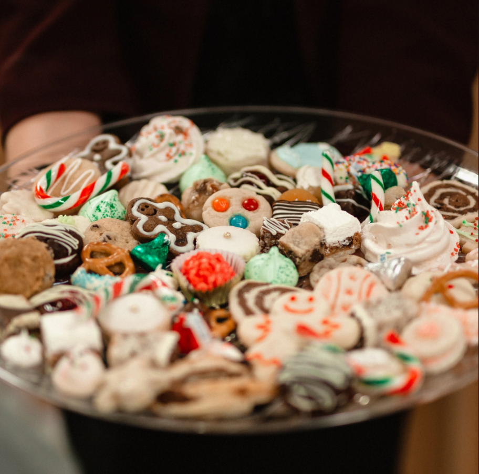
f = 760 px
Input: How big is the depth gap between the red and white candy cane at column 79, row 194 and the candy cane at column 132, row 287? Give it in millimetres. Answer in JSON.
Output: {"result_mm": 78}
Input: The paper cupcake liner: less than 300 mm from camera? Answer in JSON.
Output: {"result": false}
Input: how far is it the red and white candy cane at column 79, row 194 to the meringue cookie at column 411, row 234
Give it in millimetres. Answer in JSON.
Output: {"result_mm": 217}
Input: Depth of the meringue cookie at column 411, row 234 from the viewer? Give it in millimetres. Answer in JSON.
Output: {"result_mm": 461}
